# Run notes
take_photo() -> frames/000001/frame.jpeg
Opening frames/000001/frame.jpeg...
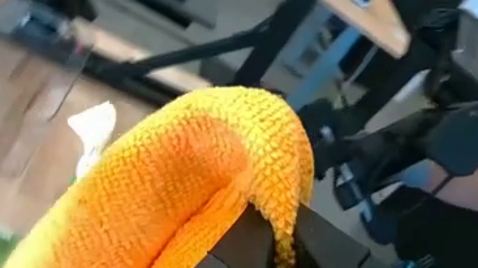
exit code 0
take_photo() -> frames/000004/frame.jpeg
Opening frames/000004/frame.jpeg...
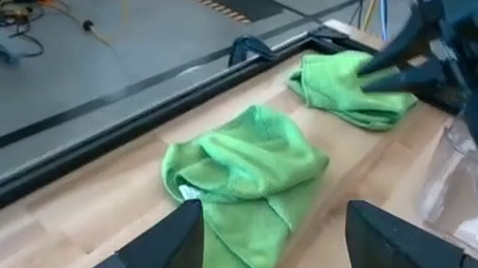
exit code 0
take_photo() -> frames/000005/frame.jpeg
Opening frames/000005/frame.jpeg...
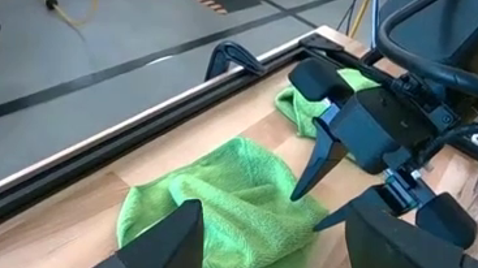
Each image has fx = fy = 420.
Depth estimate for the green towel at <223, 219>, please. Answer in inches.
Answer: 13.5 inches
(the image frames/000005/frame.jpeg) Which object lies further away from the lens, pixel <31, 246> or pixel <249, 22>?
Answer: pixel <249, 22>
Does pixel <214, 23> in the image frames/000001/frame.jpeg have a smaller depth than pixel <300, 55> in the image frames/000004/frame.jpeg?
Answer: no
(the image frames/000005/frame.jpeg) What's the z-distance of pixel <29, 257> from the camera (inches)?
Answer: 12.7 inches
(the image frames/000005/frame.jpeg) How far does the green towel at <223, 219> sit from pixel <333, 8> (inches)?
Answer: 134.7 inches
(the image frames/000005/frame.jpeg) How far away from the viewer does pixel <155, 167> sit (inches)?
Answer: 16.9 inches
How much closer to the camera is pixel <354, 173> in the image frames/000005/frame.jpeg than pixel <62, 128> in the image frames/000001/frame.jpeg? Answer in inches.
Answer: 5.9 inches
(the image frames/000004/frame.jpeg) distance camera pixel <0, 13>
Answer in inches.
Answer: 100.0 inches
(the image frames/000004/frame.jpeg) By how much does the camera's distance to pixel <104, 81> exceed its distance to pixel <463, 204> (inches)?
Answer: 68.4 inches
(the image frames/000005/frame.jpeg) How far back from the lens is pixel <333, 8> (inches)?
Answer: 137.3 inches
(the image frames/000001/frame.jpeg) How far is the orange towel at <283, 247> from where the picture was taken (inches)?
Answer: 3.5 inches
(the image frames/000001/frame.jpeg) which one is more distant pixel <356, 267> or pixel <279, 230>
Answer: pixel <279, 230>
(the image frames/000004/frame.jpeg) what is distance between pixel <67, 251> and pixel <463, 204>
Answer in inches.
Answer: 15.5 inches
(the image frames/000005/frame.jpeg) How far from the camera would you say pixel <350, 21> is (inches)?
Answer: 43.7 inches
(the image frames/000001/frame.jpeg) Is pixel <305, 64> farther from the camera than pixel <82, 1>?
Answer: yes
